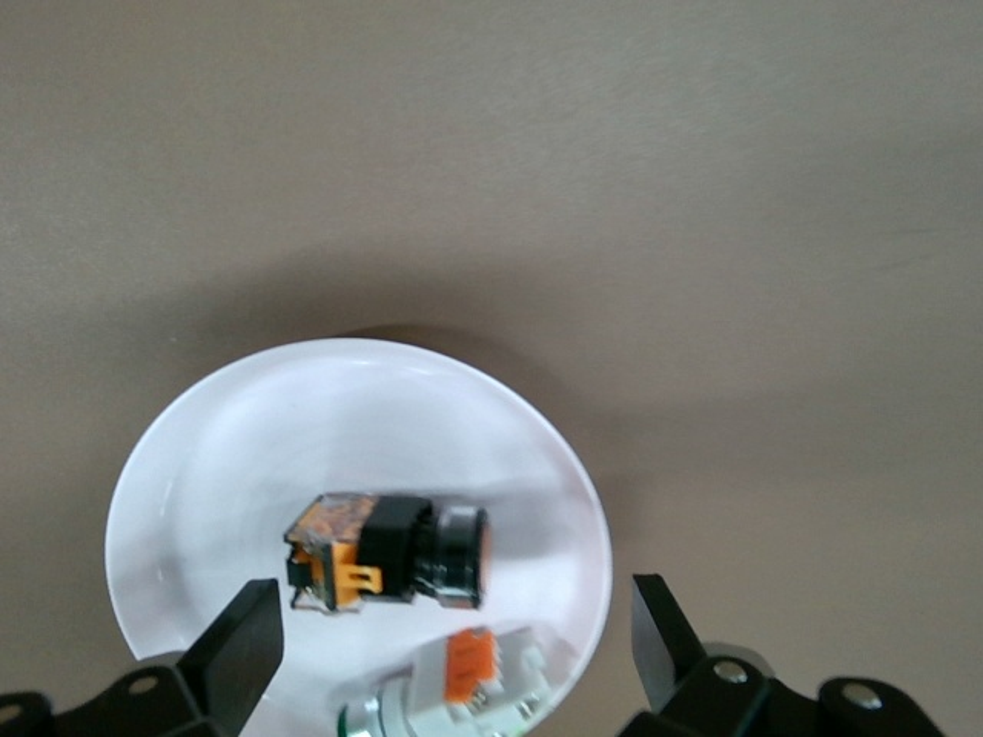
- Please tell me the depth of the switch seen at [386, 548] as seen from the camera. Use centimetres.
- The camera is 19.6 centimetres from the switch seen at [386, 548].
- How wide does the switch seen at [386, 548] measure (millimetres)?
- That'd be about 38 millimetres.
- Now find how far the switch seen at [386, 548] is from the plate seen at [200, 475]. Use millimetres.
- About 82 millimetres apart.
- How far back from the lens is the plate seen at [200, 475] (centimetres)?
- Roughly 22.3 centimetres from the viewpoint.
